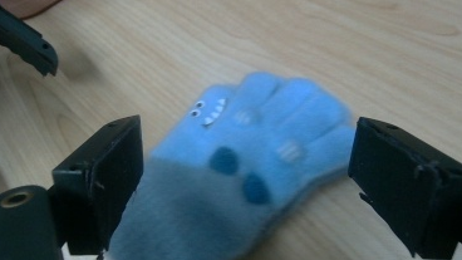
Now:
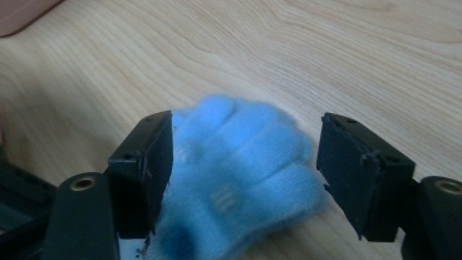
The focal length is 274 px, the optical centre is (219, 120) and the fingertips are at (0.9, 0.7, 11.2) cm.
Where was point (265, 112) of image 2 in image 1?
[308, 86]
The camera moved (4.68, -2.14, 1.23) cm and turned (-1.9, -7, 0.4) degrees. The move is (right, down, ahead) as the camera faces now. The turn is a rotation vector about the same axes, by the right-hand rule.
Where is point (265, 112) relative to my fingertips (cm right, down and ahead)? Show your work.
In image 1: (308, 86)
Lens distortion: small
With the camera's turn undone = (308, 86) rotated by (1.9, 7, -0.4) degrees = (347, 74)
Shift in x = 347 − 265 = 82 px
Pixels from centre = 347 − 219 = 128 px
Depth = (focal length × move right − pixels from centre × move ahead) / shift = (274 × 4.68 − 128 × 1.23) / 82 = (1282.32 − 157.44) / 82 = 1124.88 / 82 = 13.7 cm
Right of the camera = (x − centre x) × depth / focal length = (265 − 219) × 13.7 / 274 = 2.3 cm
Down from the camera = (y − centre y) × depth / focal length = (112 − 120) × 13.7 / 274 = -0.4 cm
Offset = (right, down, depth) − fingertips = (2.3, -0.4, 13.7) − (0.9, 0.7, 11.2) = (1.4, -1.1, 2.5) cm
Between the fingers? no
